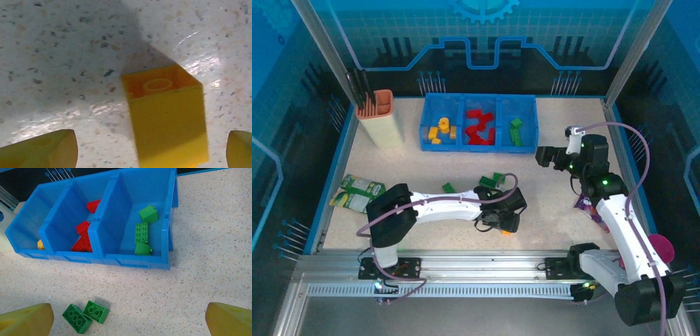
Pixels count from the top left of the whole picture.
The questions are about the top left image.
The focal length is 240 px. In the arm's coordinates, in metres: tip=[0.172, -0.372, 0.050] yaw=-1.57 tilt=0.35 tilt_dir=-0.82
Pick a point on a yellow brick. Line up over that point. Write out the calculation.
Yellow brick: pixel (166, 123)
Spot straight below the gripper: (147, 136)
Error right in the picture ≈ 0.008 m
Error up in the picture ≈ 0.004 m
Picture right, in the arm's axes = (cos(yaw), sin(yaw)) = (cos(-1.57), sin(-1.57)) = (0.001, -1.000)
Picture up, in the arm's axes = (-sin(yaw), cos(yaw)) = (1.000, 0.001)
Move = error right · picture right + error up · picture up = 0.008 · (0.001, -1.000) + 0.004 · (1.000, 0.001) = (0.004, -0.008) m
New position = tip + move = (0.172, -0.372) + (0.004, -0.008) = (0.176, -0.380) m
Distance to move = √(0.004² + (-0.008)²) = 0.009 m
Lined up before the move (within 0.02 m)? 0.009 < 0.02, so yes
